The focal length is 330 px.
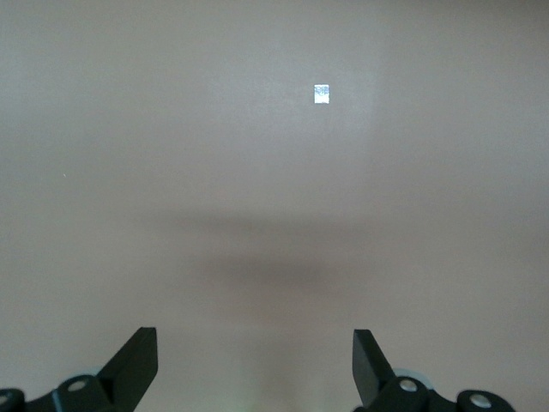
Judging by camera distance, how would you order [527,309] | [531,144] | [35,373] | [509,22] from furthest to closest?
[35,373]
[527,309]
[531,144]
[509,22]

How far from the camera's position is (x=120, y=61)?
1.776 ft

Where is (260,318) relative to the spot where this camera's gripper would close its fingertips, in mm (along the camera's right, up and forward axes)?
(-21, -141, 461)

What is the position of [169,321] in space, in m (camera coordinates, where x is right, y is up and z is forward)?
(-0.206, -0.213, 0.632)

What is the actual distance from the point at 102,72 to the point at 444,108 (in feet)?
1.87

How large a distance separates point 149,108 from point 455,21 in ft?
1.68

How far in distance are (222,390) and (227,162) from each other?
1.483 ft

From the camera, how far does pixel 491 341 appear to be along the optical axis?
2.045 ft

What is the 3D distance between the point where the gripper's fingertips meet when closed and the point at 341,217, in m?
0.44

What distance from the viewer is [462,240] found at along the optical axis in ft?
1.93

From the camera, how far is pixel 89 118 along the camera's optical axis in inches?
22.12

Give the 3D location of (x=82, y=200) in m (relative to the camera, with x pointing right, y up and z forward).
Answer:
(-0.347, 0.017, 0.590)

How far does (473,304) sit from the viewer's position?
61.0cm

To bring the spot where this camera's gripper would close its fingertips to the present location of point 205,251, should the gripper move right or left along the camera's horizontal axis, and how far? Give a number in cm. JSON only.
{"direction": "left", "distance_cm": 12.0}

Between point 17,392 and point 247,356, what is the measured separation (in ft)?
1.94

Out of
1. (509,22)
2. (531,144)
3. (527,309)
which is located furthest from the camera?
(527,309)

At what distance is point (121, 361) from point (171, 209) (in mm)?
490

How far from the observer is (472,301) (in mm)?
610

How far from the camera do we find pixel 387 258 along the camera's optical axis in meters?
0.60

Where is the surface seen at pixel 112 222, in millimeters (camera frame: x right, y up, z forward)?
(-296, -23, 597)

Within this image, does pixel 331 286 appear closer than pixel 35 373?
Yes

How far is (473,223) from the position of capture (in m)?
0.58

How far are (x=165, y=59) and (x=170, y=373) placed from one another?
583mm

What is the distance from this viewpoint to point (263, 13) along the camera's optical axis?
20.53 inches

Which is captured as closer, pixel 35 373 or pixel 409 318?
pixel 409 318

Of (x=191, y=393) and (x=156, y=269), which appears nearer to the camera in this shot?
(x=156, y=269)

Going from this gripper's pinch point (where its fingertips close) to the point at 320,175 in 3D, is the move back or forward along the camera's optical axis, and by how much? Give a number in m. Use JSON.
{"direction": "forward", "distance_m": 0.408}
